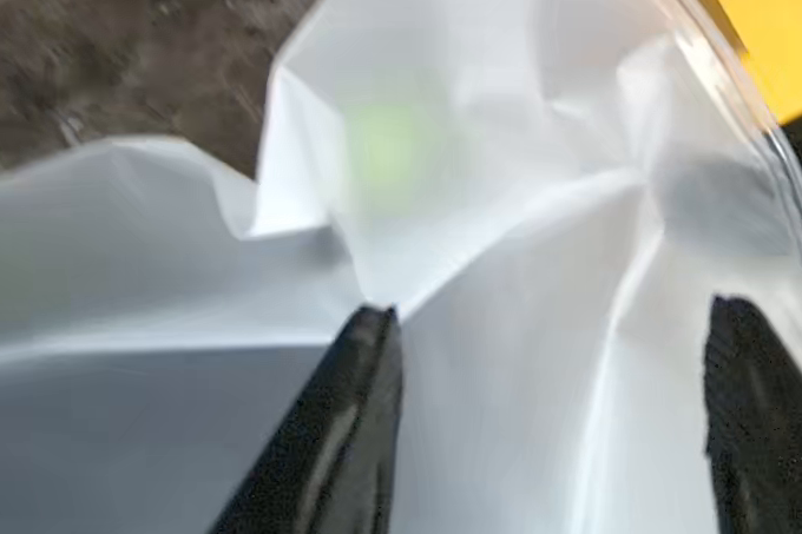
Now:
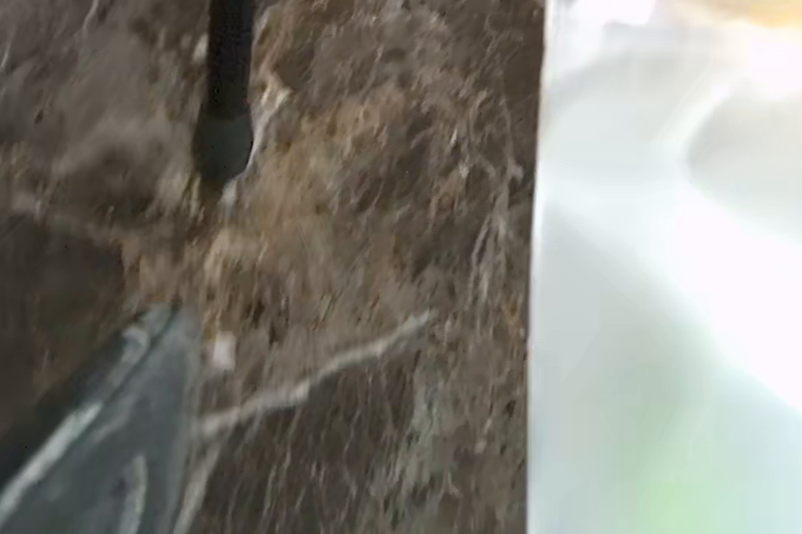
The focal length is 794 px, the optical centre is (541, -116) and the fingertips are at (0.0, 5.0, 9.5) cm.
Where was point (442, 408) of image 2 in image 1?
[300, 3]
